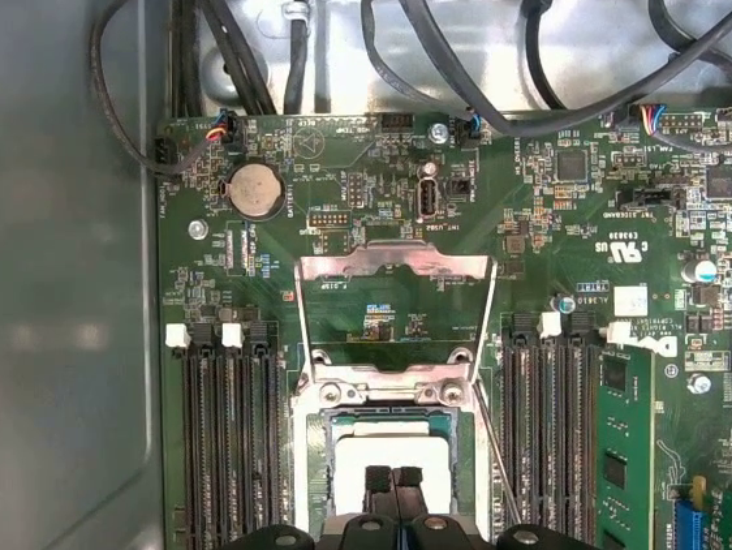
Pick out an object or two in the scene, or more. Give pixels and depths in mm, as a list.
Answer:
- grey case wall (42, 295): 135 mm
- thin dark-grey metal cpu cover (394, 261): 197 mm
- small flat square silvery-grey cpu (344, 471): 192 mm

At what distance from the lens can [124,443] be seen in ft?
0.58

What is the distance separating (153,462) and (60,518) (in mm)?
56

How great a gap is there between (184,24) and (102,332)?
0.13 m

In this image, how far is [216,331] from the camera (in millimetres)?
192

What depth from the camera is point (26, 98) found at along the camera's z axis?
5.10 inches

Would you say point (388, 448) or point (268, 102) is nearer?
point (388, 448)

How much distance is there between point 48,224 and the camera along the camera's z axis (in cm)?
13.9

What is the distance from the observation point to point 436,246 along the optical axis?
19.9 cm

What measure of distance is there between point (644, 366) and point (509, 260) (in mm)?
60

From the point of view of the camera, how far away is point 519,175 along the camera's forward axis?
20.2 centimetres

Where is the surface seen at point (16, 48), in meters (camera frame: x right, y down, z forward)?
(-0.085, -0.055, 0.126)

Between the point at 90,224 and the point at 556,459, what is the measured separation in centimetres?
18.5

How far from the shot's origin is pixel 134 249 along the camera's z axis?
190mm

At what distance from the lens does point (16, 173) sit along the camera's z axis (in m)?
0.12

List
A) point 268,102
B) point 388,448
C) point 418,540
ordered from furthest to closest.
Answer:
point 268,102
point 388,448
point 418,540

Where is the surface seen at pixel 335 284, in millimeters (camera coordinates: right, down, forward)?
(-12, 4, 201)

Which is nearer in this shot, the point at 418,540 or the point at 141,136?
the point at 418,540
